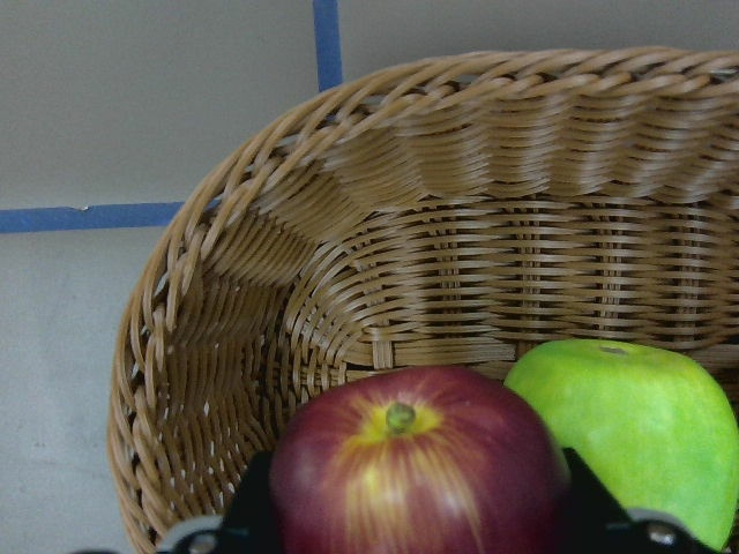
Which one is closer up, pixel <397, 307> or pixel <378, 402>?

pixel <378, 402>

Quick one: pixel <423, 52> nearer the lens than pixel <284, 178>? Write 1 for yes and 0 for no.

0

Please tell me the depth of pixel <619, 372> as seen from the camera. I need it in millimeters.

172 mm

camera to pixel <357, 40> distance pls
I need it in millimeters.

218 mm

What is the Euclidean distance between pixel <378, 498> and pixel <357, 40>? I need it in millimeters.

174 mm

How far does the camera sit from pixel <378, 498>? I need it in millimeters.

131 mm

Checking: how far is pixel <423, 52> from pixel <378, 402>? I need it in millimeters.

145 mm

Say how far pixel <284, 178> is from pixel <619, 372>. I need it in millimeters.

123 mm

